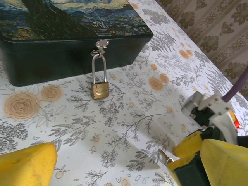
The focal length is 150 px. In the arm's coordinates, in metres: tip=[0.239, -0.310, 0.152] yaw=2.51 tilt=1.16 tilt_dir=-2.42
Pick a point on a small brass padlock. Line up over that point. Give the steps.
Small brass padlock: at (99, 90)
Spot straight below the gripper: (81, 178)
Error right in the image ≈ 0.003 m
Error up in the image ≈ 0.128 m
Image right, in the arm's axes = (cos(yaw), sin(yaw)) = (cos(2.51), sin(2.51)) = (-0.807, 0.590)
Image up, in the arm's axes = (-sin(yaw), cos(yaw)) = (-0.590, -0.807)
Move = error right · image right + error up · image up = 0.003 · (-0.807, 0.590) + 0.128 · (-0.590, -0.807) = (-0.078, -0.102) m
Goal = tip + move = (0.239, -0.310) + (-0.078, -0.102) = (0.161, -0.412) m
Length of the move = √((-0.078)² + (-0.102)²) = 0.128 m
Lined up already (within 0.02 m)? 0.128 ≥ 0.02, so no
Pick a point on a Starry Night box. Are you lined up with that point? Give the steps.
Starry Night box: at (73, 23)
Spot straight below the gripper: (81, 178)
Error right in the image ≈ -0.061 m
Error up in the image ≈ 0.175 m
Image right, in the arm's axes = (cos(yaw), sin(yaw)) = (cos(2.51), sin(2.51)) = (-0.807, 0.590)
Image up, in the arm's axes = (-sin(yaw), cos(yaw)) = (-0.590, -0.807)
Move = error right · image right + error up · image up = -0.061 · (-0.807, 0.590) + 0.175 · (-0.590, -0.807) = (-0.054, -0.177) m
Goal = tip + move = (0.239, -0.310) + (-0.054, -0.177) = (0.185, -0.487) m
Length of the move = √((-0.054)² + (-0.177)²) = 0.185 m
Lined up (within 0.02 m)? 0.185 ≥ 0.02, so no
